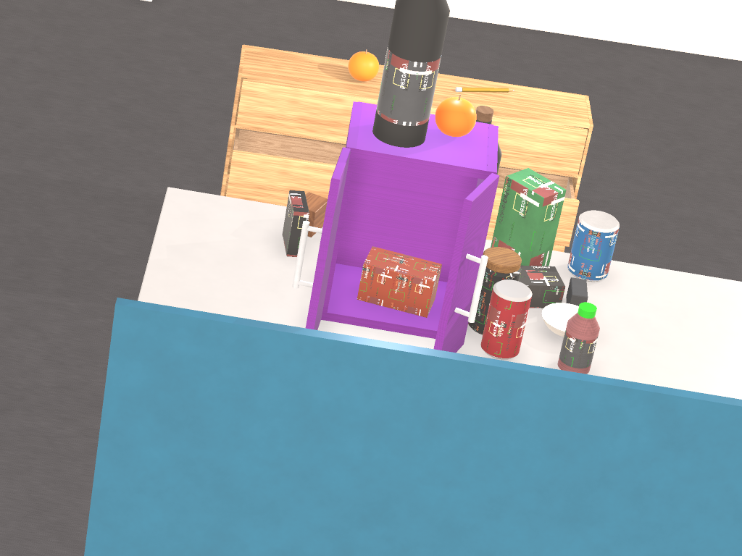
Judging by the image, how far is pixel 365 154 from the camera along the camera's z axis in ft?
12.78

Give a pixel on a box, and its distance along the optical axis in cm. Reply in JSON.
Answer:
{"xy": [529, 216], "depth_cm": 420.2}

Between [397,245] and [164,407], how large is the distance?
2.064 ft

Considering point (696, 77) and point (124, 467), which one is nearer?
point (124, 467)

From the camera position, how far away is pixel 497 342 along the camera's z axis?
4.02m

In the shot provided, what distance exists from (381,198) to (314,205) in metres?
0.20

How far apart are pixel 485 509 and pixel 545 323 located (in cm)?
45.4

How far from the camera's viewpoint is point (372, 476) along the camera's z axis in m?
3.77

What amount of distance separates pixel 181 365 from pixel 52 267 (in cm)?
219.1

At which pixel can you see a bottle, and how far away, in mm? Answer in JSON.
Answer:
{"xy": [580, 340], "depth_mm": 3997}

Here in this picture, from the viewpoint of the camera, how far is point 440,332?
3927mm

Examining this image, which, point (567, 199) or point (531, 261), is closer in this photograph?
point (531, 261)

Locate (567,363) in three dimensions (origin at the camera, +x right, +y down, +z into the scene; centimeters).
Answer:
(32.8, 14.2, 402.6)

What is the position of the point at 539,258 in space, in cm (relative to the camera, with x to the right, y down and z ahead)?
(29.7, -3.4, 425.0)

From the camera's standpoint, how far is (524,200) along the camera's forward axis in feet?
13.78

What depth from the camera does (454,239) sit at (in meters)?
4.16

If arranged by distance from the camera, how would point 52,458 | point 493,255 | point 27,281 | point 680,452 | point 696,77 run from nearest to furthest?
point 680,452 < point 493,255 < point 52,458 < point 27,281 < point 696,77

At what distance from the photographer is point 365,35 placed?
7.24 meters

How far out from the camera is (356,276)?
416.5 centimetres
